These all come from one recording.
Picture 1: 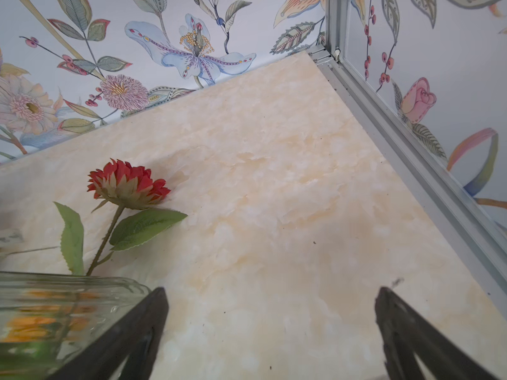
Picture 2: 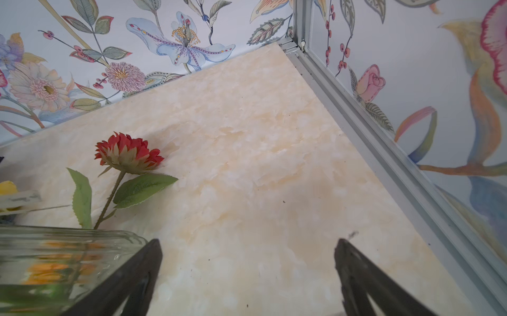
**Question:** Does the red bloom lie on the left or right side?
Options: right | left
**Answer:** left

